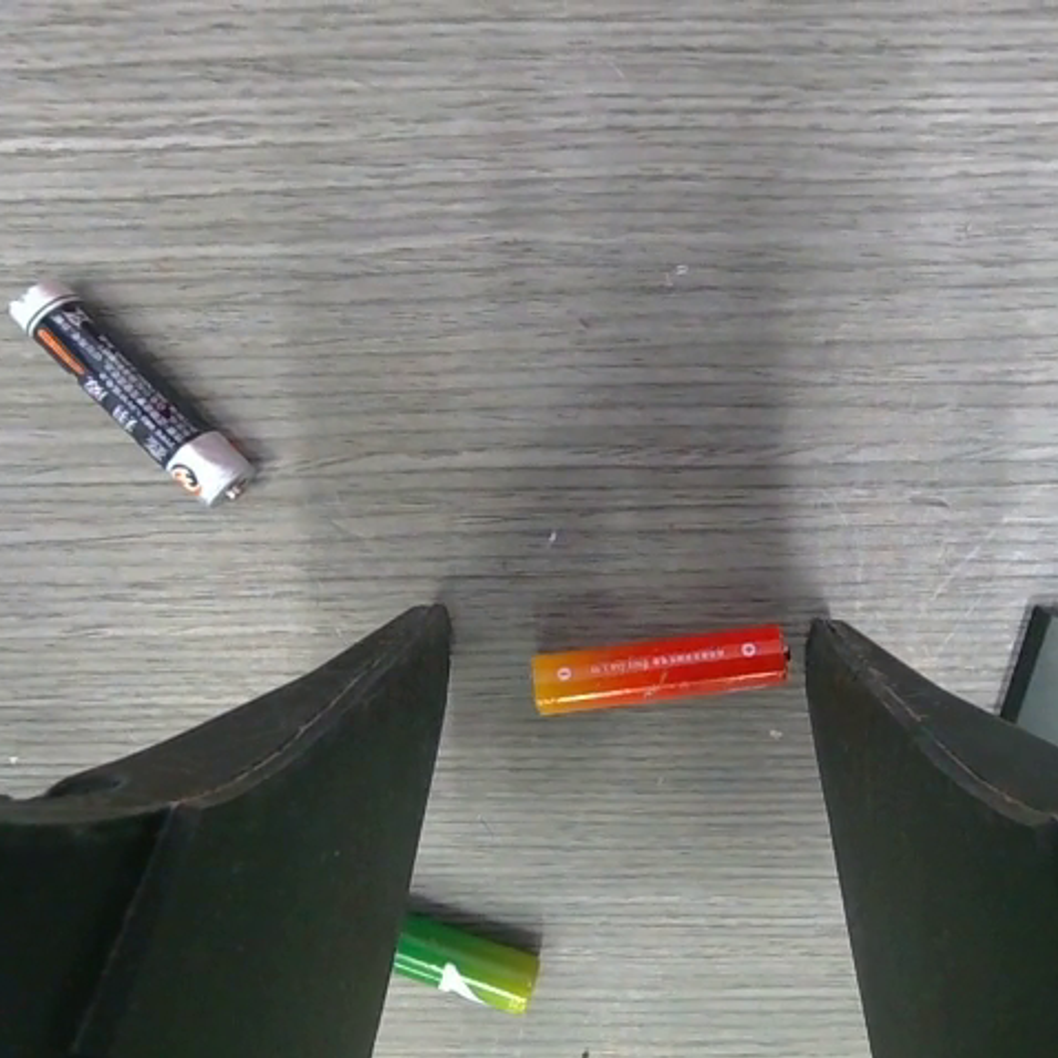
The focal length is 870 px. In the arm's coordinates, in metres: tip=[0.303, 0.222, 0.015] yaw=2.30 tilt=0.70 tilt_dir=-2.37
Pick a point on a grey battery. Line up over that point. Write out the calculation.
Grey battery: at (167, 430)
Spot straight below the gripper: (624, 634)
Error right in the image ≈ -0.071 m
Error up in the image ≈ 0.035 m
Image right, in the arm's axes = (cos(yaw), sin(yaw)) = (cos(2.30), sin(2.30)) = (-0.666, 0.746)
Image up, in the arm's axes = (-sin(yaw), cos(yaw)) = (-0.746, -0.666)
Move = error right × image right + error up × image up = -0.071 × (-0.666, 0.746) + 0.035 × (-0.746, -0.666) = (0.021, -0.076) m
Target = tip + move = (0.303, 0.222) + (0.021, -0.076) = (0.324, 0.146) m
Distance to move = √(0.021² + (-0.076)²) = 0.079 m
Already lined up (within 0.02 m)? 0.079 ≥ 0.02, so no
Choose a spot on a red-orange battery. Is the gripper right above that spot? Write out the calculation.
Red-orange battery: at (749, 658)
Spot straight below the gripper: (624, 634)
Error right in the image ≈ 0.021 m
Error up in the image ≈ -0.002 m
Image right, in the arm's axes = (cos(yaw), sin(yaw)) = (cos(2.30), sin(2.30)) = (-0.666, 0.746)
Image up, in the arm's axes = (-sin(yaw), cos(yaw)) = (-0.746, -0.666)
Move = error right × image right + error up × image up = 0.021 × (-0.666, 0.746) + (-0.002) × (-0.746, -0.666) = (-0.012, 0.017) m
Target = tip + move = (0.303, 0.222) + (-0.012, 0.017) = (0.291, 0.239) m
Distance to move = √((-0.012)² + 0.017²) = 0.021 m
Lined up (within 0.02 m)? 0.021 ≥ 0.02, so no
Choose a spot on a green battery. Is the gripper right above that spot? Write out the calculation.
Green battery: at (443, 957)
Spot straight below the gripper: (624, 634)
Error right in the image ≈ -0.031 m
Error up in the image ≈ -0.059 m
Image right, in the arm's axes = (cos(yaw), sin(yaw)) = (cos(2.30), sin(2.30)) = (-0.666, 0.746)
Image up, in the arm's axes = (-sin(yaw), cos(yaw)) = (-0.746, -0.666)
Move = error right × image right + error up × image up = -0.031 × (-0.666, 0.746) + (-0.059) × (-0.746, -0.666) = (0.065, 0.016) m
Target = tip + move = (0.303, 0.222) + (0.065, 0.016) = (0.368, 0.238) m
Distance to move = √(0.065² + 0.016²) = 0.067 m
Lined up (within 0.02 m)? 0.067 ≥ 0.02, so no
